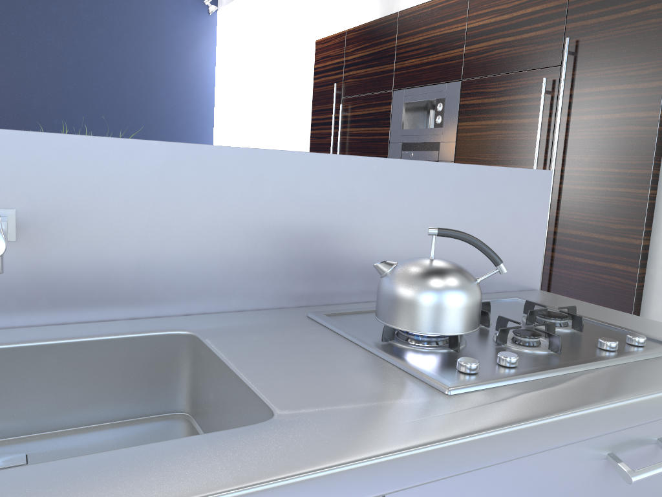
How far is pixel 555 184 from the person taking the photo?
3205 mm

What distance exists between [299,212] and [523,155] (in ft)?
7.77

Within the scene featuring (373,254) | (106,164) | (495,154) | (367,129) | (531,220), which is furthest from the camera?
(367,129)

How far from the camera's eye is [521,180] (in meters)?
1.78

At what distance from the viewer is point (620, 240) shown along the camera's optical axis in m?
2.87

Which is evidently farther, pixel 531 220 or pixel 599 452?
pixel 531 220

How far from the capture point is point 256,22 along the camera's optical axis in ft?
23.4

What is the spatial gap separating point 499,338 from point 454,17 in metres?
3.27

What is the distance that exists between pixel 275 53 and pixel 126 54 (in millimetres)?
1926

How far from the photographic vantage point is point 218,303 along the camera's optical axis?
4.46 feet

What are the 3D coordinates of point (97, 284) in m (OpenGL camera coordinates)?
(-0.50, -0.08, -1.22)

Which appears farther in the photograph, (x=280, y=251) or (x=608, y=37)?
(x=608, y=37)

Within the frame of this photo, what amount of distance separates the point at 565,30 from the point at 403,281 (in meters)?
2.63

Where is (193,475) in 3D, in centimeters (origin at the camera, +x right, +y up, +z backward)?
(-16, -26, -65)

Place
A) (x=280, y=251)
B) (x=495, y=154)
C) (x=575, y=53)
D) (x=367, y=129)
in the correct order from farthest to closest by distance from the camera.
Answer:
(x=367, y=129) → (x=495, y=154) → (x=575, y=53) → (x=280, y=251)

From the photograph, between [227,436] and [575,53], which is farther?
[575,53]

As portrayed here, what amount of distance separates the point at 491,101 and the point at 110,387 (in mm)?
3105

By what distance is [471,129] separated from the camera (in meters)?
3.78

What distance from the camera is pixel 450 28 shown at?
3947mm

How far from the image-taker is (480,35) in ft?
12.1

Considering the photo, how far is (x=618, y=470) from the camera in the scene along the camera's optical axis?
0.99m

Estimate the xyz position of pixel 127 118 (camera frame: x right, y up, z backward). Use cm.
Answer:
(-254, 163, -717)

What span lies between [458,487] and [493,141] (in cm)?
307
